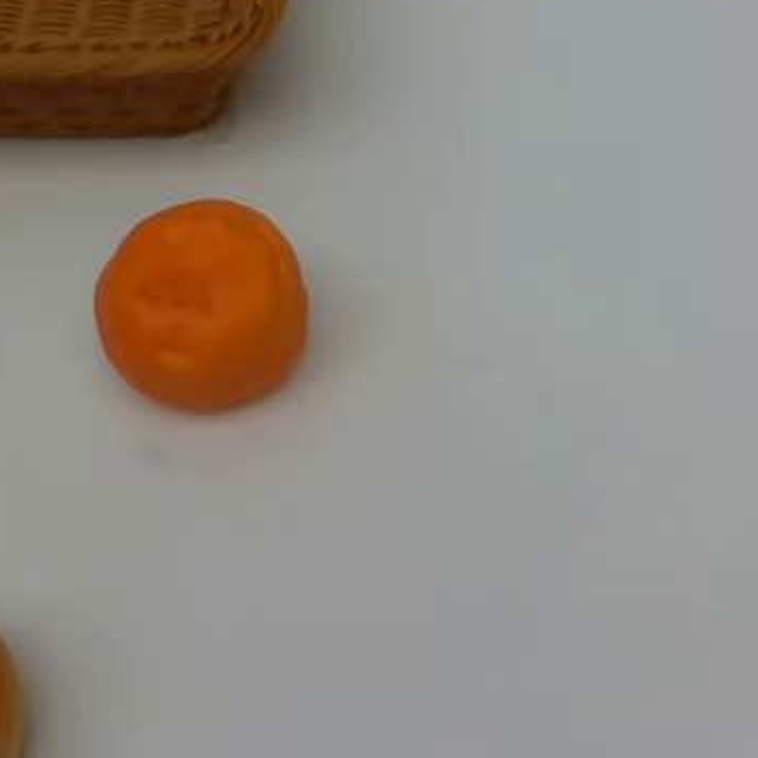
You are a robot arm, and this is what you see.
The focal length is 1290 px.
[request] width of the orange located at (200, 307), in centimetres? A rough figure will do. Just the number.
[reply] 7
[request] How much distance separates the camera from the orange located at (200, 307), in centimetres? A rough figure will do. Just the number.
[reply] 42
